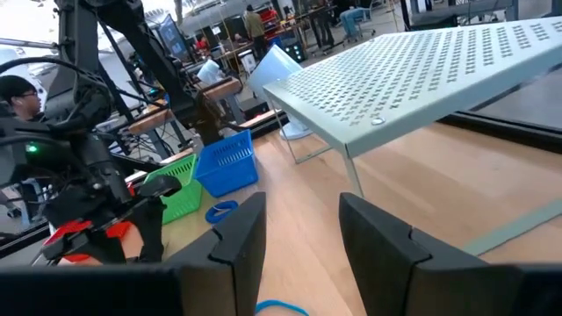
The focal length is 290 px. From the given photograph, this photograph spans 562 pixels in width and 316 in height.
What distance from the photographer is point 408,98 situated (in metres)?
0.20

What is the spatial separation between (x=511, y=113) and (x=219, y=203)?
2.07m

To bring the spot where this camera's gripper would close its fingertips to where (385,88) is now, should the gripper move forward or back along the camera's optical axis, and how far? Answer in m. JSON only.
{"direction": "forward", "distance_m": 0.139}

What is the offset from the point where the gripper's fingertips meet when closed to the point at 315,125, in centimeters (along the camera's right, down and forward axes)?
(1.8, -4.4, 12.3)

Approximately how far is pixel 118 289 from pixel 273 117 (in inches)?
29.21

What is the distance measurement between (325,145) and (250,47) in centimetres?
460.4

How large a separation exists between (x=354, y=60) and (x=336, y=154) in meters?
0.17

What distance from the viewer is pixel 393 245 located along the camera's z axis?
2.61 inches

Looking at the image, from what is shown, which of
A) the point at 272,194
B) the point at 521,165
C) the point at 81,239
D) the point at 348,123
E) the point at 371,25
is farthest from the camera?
the point at 371,25

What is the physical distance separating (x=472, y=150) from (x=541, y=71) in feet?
0.66

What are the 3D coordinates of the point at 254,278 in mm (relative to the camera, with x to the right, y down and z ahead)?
(-7, 34, 80)

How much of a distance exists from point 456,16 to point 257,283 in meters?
3.64

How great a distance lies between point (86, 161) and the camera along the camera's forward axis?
367mm

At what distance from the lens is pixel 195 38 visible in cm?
458.3

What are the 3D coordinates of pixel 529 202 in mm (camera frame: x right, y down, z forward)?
(243, 45, 275)

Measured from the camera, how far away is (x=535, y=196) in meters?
0.28

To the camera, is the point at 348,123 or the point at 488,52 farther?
the point at 488,52

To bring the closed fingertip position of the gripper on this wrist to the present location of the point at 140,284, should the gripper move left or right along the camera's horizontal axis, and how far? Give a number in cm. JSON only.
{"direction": "left", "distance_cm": 2.7}

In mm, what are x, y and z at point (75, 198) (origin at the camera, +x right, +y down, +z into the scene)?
(-231, 48, 318)

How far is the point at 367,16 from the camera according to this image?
4678 mm

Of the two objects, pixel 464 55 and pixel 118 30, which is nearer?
pixel 464 55

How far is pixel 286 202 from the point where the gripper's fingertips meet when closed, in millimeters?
324

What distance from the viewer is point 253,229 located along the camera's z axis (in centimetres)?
7.5

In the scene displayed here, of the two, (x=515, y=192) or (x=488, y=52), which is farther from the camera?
(x=515, y=192)

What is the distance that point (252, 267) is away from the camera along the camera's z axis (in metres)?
0.08

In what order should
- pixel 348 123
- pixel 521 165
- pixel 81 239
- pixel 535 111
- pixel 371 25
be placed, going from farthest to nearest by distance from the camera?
pixel 371 25 > pixel 535 111 > pixel 81 239 > pixel 521 165 > pixel 348 123

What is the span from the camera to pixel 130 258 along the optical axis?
0.45 meters
